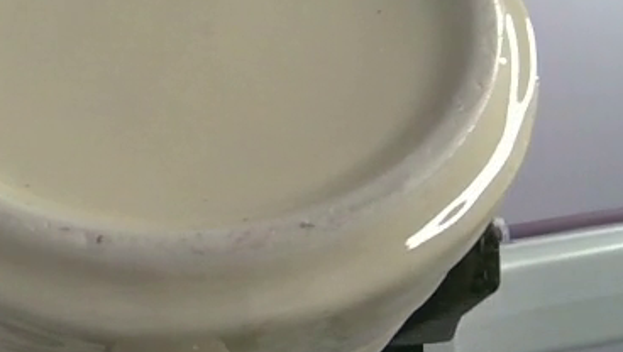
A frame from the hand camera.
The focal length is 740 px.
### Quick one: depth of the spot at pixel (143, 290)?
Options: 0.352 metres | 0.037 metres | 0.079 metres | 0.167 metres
0.079 metres

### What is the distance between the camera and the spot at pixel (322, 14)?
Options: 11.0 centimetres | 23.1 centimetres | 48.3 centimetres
11.0 centimetres

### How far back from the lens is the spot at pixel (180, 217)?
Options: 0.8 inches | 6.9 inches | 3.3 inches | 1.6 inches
3.3 inches

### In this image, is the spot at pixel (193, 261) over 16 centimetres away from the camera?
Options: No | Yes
No

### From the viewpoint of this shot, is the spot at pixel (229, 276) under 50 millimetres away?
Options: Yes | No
No

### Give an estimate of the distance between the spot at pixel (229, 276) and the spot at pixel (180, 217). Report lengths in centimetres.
0.9 centimetres

